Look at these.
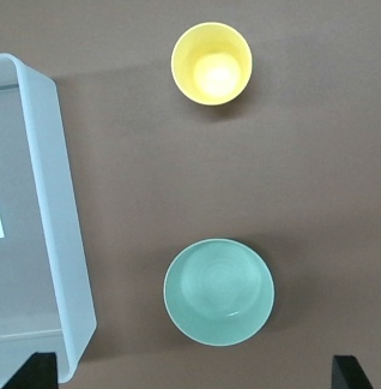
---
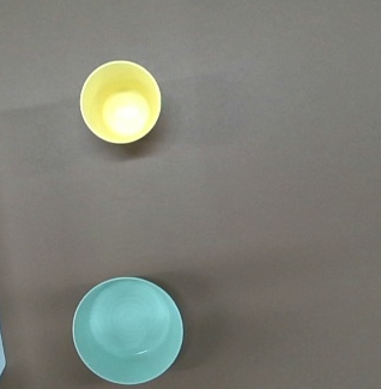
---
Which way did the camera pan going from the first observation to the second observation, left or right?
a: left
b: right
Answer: b
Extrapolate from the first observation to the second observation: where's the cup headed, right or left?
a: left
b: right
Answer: a
